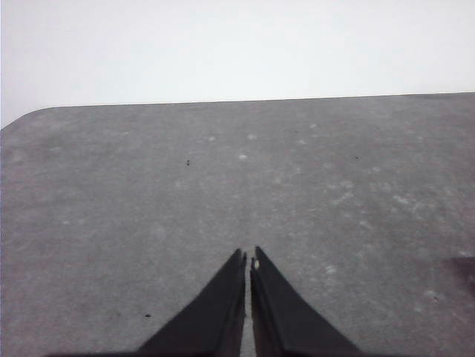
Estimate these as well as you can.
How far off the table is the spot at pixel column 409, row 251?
0.0 centimeters

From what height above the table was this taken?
21.5 centimeters

